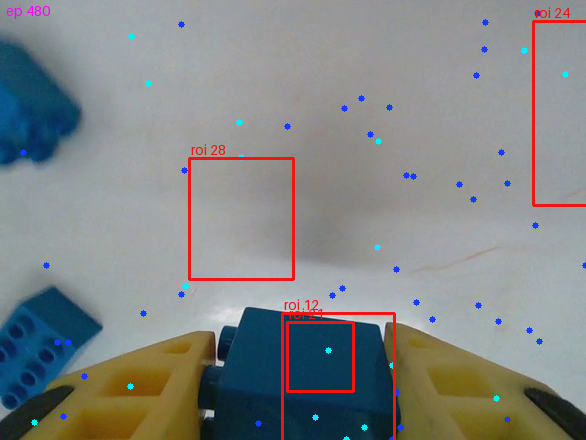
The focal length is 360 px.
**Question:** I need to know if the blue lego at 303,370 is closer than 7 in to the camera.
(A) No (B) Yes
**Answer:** B

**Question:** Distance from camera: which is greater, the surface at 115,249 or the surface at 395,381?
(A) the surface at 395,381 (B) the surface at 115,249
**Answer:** B

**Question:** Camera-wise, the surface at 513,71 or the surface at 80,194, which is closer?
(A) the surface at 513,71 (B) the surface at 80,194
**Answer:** A

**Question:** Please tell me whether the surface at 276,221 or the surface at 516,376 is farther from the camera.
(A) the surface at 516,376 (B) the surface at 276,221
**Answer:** B

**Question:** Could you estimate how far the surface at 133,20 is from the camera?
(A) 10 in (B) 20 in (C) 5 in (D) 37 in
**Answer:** C

